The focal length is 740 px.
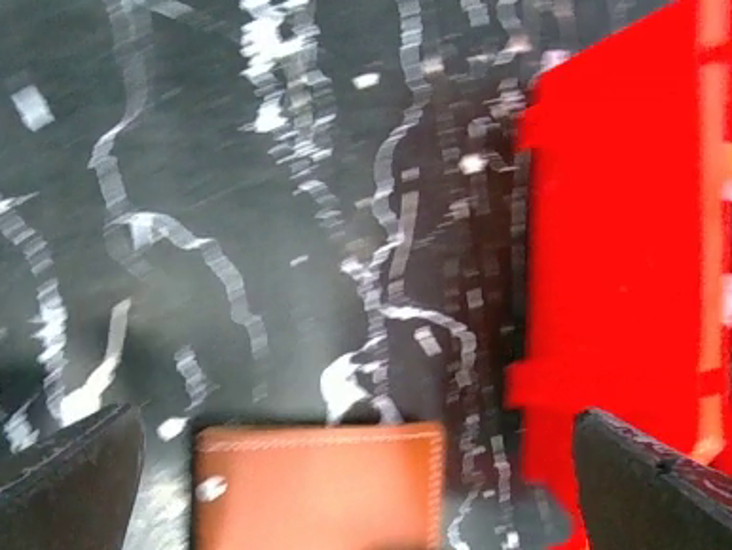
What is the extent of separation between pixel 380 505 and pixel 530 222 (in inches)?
4.57

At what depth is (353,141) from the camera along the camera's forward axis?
0.797 feet

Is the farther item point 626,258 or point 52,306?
point 626,258

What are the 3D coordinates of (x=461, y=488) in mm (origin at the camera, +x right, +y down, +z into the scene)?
(34, 77, 260)

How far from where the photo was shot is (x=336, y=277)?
0.784 feet

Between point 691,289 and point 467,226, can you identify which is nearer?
point 691,289

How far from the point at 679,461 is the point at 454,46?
0.608 ft

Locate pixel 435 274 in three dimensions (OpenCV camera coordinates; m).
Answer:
(0.024, 0.000, 0.257)

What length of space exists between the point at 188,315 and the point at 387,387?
0.072m

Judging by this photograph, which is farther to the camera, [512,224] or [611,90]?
[512,224]

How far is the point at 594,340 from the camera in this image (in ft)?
0.751

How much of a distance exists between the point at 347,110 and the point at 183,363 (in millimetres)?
96

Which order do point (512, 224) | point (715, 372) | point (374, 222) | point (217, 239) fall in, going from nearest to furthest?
point (715, 372)
point (217, 239)
point (374, 222)
point (512, 224)

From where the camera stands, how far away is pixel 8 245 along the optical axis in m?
0.194

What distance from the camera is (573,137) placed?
0.820 ft

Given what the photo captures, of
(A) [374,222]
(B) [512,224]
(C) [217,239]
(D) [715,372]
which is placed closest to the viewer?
(D) [715,372]

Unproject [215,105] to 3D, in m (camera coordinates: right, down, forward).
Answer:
(-0.044, -0.050, 0.222)

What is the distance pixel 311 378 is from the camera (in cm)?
23.4

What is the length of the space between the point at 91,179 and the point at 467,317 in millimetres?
132

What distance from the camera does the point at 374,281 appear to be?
0.806 feet

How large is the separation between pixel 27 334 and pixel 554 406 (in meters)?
0.163

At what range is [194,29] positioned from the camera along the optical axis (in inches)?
8.64

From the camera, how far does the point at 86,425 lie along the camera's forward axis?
0.416 feet
